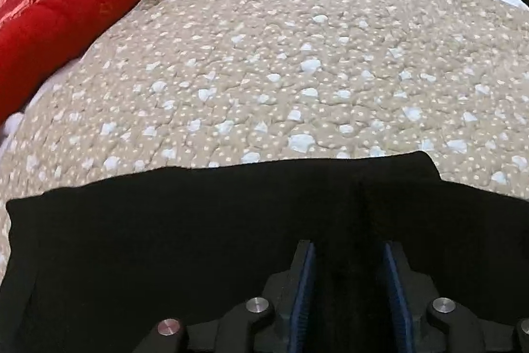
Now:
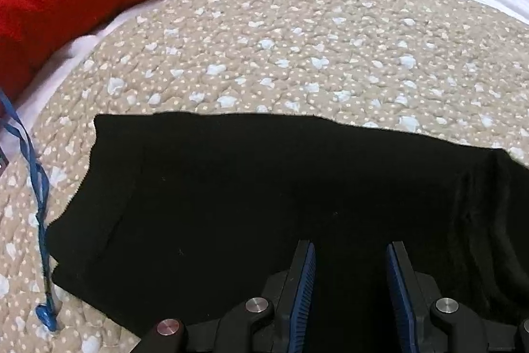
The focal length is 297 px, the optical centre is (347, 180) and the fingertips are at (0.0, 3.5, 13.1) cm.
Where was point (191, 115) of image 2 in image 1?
[80, 184]
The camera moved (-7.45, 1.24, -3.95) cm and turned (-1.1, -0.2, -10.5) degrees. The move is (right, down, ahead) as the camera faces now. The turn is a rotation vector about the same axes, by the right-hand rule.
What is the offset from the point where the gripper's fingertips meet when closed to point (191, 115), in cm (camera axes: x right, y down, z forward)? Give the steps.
In image 1: (80, 184)
Lens distortion: too large to triangulate
Depth by eye: about 16.0 cm
Right of the camera: about -9.5 cm
Down from the camera: about -4.0 cm
From the fingertips = (right, down, depth) - fingertips = (-9.5, -4.0, 16.0) - (0.0, 3.5, 13.1) = (-9.5, -7.5, 2.9) cm
Is that point where the fingertips would close? no
